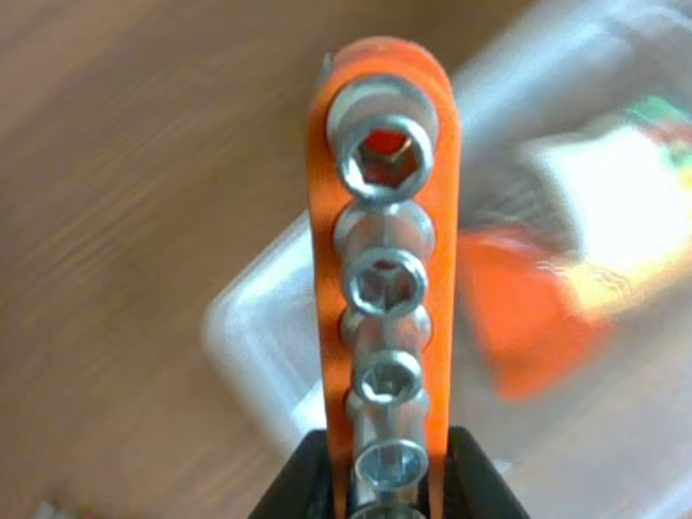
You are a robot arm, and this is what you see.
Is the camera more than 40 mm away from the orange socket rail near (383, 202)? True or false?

true

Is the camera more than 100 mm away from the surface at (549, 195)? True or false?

true

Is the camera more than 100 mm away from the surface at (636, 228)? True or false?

true

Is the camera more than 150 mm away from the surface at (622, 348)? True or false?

true

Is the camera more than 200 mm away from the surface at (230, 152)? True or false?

true

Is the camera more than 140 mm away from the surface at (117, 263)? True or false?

true

